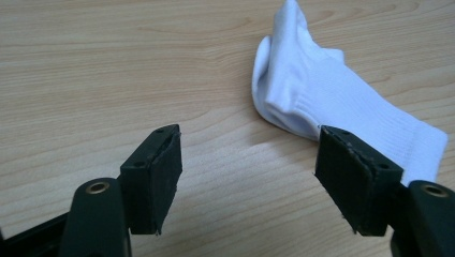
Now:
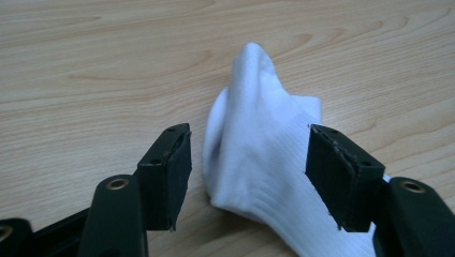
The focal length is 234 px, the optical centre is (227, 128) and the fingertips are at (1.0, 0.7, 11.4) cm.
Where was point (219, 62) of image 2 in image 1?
[257, 26]
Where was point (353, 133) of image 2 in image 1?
[370, 82]
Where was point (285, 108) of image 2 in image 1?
[316, 53]
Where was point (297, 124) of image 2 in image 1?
[326, 63]
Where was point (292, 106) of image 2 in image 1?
[321, 53]
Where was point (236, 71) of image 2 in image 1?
[277, 20]
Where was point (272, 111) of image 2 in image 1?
[305, 52]
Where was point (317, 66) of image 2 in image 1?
[339, 34]
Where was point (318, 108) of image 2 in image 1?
[342, 56]
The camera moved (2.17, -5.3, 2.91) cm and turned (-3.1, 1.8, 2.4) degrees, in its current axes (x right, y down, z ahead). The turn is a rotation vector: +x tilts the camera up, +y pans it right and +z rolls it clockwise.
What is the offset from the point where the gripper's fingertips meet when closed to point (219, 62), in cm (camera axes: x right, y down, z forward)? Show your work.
Same point in image 1: (257, 26)
Lens distortion: small
With the camera's turn undone = (257, 26) rotated by (3.1, -1.8, -2.4) degrees = (246, 10)
Parallax in y = 10 - 62 = -52 px
Pixels from centre = 10 - 128 = -118 px
Depth = (focal length * move down - pixels from centre * move ahead) / parallax = (234 * (-5.3) - (-118) * 2.91) / (-52) = (-1240.2 - (-343.38)) / (-52) = -896.82 / (-52) = 17.2 cm
Right of the camera = (x - centre x) * depth / focal length = (219 - 227) * 17.2 / 234 = -0.6 cm
Down from the camera = (y - centre y) * depth / focal length = (62 - 128) * 17.2 / 234 = -4.9 cm
From the fingertips = (right, down, depth) - fingertips = (-0.6, -4.9, 17.2) - (1.0, 0.7, 11.4) = (-1.6, -5.6, 5.8) cm
Between the fingers? no
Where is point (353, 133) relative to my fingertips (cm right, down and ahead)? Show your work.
Same point in image 1: (370, 82)
Lens distortion: small
With the camera's turn undone = (370, 82) rotated by (3.1, -1.8, -2.4) degrees = (360, 64)
Parallax in y = 64 - 133 = -69 px
Pixels from centre = 64 - 128 = -64 px
Depth = (focal length * move down - pixels from centre * move ahead) / parallax = (234 * (-5.3) - (-64) * 2.91) / (-69) = (-1240.2 - (-186.24)) / (-69) = -1053.96 / (-69) = 15.3 cm
Right of the camera = (x - centre x) * depth / focal length = (353 - 227) * 15.3 / 234 = 8.2 cm
Down from the camera = (y - centre y) * depth / focal length = (133 - 128) * 15.3 / 234 = 0.3 cm
From the fingertips = (right, down, depth) - fingertips = (8.2, 0.3, 15.3) - (1.0, 0.7, 11.4) = (7.2, -0.4, 3.9) cm
Between the fingers? no
